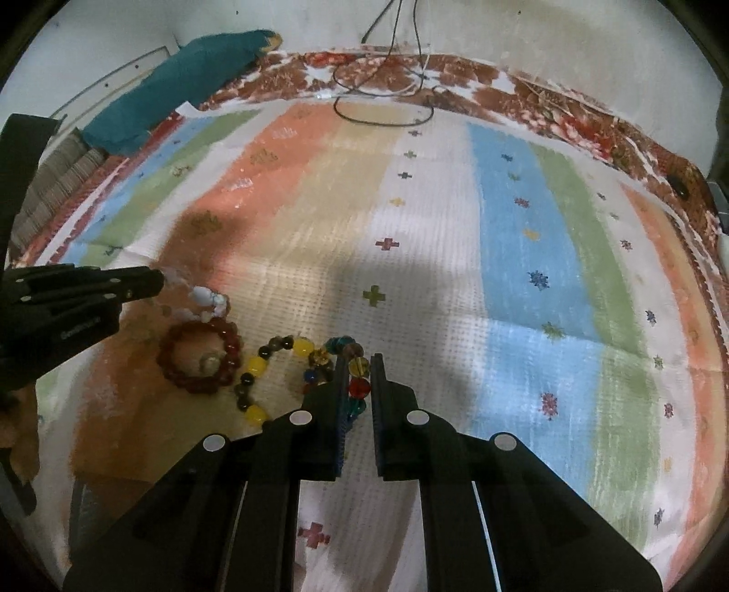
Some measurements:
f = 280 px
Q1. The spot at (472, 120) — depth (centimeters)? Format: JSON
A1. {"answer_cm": 40.0}

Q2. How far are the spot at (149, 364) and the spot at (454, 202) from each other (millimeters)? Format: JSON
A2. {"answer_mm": 321}

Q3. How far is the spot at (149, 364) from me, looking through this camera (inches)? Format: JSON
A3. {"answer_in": 6.7}

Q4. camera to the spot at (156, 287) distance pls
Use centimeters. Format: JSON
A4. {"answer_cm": 14.9}

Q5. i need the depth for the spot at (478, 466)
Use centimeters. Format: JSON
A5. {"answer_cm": 6.3}

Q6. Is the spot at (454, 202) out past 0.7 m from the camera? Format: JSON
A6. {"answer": false}

